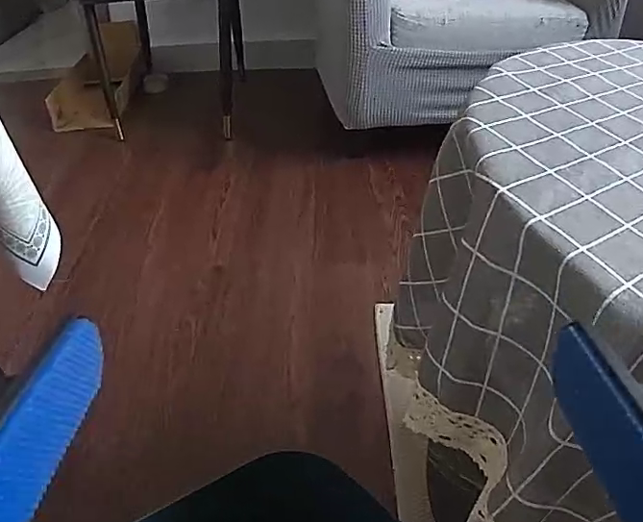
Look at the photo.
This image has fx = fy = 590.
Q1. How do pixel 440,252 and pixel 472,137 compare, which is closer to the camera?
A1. pixel 472,137

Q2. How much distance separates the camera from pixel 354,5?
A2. around 106.2 centimetres

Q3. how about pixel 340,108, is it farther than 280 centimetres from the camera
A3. no

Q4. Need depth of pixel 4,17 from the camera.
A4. around 222.2 centimetres

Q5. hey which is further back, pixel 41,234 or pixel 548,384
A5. pixel 41,234

